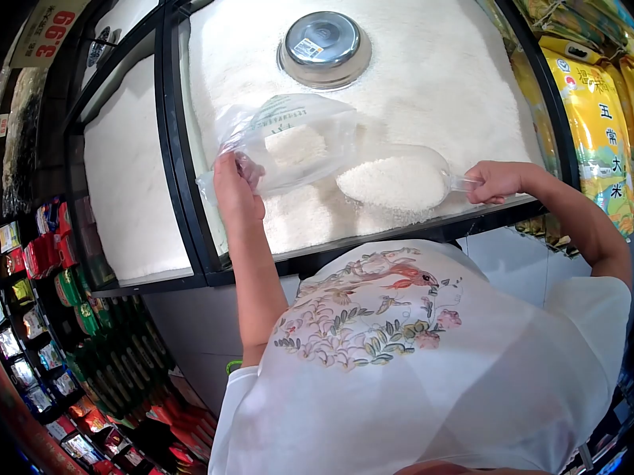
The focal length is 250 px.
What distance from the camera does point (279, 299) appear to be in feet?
1.166

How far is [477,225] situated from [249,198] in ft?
1.141

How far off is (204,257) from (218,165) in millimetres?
240

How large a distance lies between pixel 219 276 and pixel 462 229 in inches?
18.20

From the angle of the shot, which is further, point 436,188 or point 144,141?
point 144,141

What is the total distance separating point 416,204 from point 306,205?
231 mm

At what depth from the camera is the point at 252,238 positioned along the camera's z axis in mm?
303

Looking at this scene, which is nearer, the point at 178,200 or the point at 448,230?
the point at 448,230

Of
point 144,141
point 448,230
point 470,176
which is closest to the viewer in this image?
point 470,176

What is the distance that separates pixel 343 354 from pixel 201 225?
39.5 cm

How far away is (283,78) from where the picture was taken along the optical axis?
435 mm

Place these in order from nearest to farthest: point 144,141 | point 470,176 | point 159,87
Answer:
point 470,176
point 159,87
point 144,141

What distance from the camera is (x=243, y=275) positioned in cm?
31.5

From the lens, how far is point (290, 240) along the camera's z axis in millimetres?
498

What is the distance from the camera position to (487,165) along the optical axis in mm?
286

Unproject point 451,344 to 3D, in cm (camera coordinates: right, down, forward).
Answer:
(10.3, 8.5, 15.6)

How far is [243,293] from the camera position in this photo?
32.2 cm

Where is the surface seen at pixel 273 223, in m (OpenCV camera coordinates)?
(-0.091, -0.028, 0.507)

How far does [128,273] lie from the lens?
2.481 ft

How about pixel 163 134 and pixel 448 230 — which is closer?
pixel 448 230

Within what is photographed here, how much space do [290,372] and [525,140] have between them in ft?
2.000

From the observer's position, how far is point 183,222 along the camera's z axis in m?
0.450

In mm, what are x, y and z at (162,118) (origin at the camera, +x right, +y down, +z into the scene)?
(-337, -253, 406)
